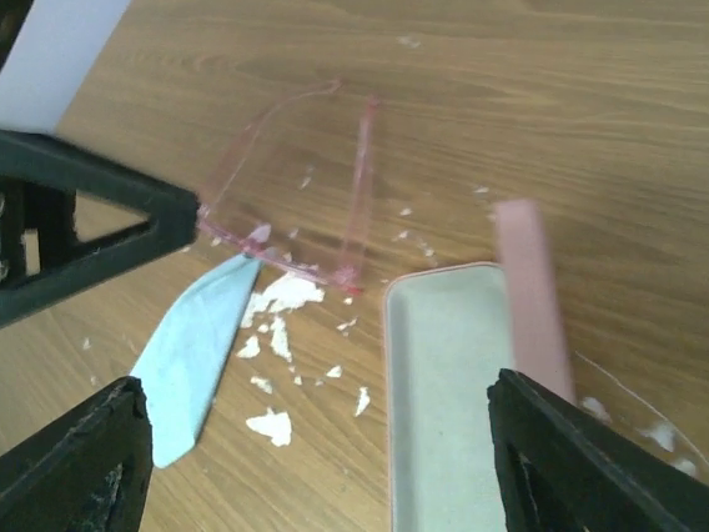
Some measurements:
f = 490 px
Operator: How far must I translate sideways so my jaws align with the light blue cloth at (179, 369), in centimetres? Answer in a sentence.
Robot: Measured sideways from the fingers, the position of the light blue cloth at (179, 369) is 9.7 centimetres to the left.
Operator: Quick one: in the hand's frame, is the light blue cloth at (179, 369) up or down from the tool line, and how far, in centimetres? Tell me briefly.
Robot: Move the gripper 16.1 centimetres down.
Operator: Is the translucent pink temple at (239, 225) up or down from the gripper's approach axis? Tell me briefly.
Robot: It's down.
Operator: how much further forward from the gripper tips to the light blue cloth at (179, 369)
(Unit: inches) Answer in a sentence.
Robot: The approach depth from the fingertips to the light blue cloth at (179, 369) is about 7.5 inches.
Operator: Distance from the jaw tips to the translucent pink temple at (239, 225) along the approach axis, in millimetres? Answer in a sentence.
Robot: The translucent pink temple at (239, 225) lies ahead of the gripper tips, along the gripper axis, by 260 millimetres.
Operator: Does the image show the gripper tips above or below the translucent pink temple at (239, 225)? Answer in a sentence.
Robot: In the image, the gripper tips are below the translucent pink temple at (239, 225).
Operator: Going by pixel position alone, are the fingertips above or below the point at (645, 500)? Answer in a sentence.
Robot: In the photo, the fingertips are above the point at (645, 500).
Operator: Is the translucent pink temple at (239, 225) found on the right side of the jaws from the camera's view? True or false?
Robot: false
